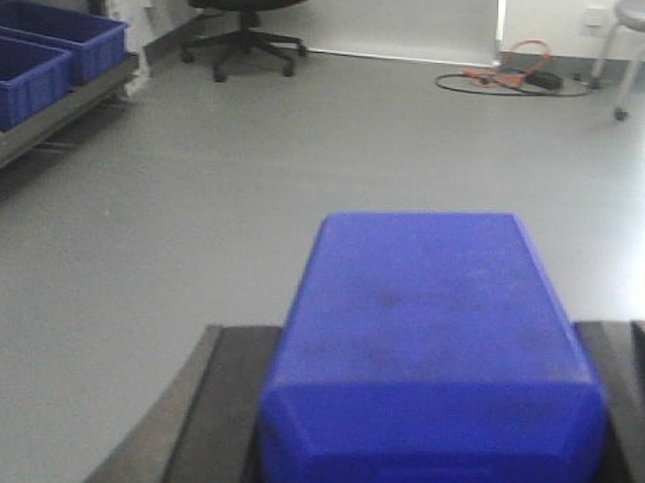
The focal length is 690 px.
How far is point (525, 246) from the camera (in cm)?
11.5
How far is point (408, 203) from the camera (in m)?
2.277
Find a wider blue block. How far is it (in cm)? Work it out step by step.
Location: (432, 404)
Opposite edges: (268, 376), (595, 376)
Size in pixels = 595 - 268 = 327 px
Physical size ≈ 4.0 cm
Distance = focal length · physical size / size in pixels = 690 · 4.0 / 327 = 8.4 cm
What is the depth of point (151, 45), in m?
3.317
